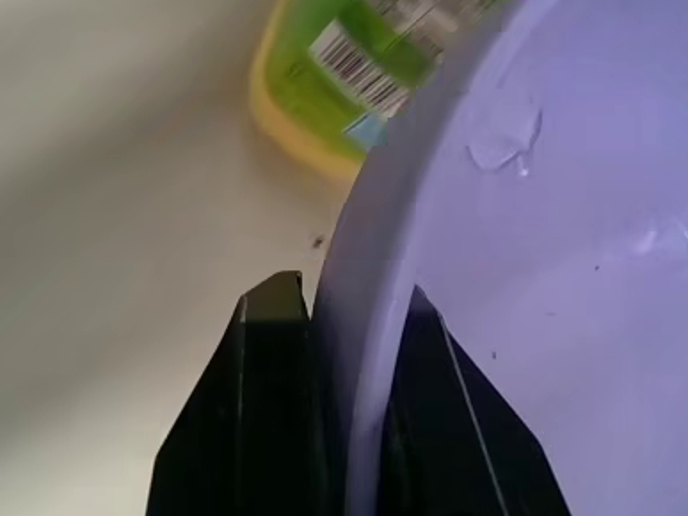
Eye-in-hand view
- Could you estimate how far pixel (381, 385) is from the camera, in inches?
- ~2.6 in
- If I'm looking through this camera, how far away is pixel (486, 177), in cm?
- ~11.6 cm
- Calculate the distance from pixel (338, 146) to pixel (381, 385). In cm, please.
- ~13.7 cm
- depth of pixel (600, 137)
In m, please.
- ~0.128 m
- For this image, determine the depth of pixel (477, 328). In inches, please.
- ~4.9 in
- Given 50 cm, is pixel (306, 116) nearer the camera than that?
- yep
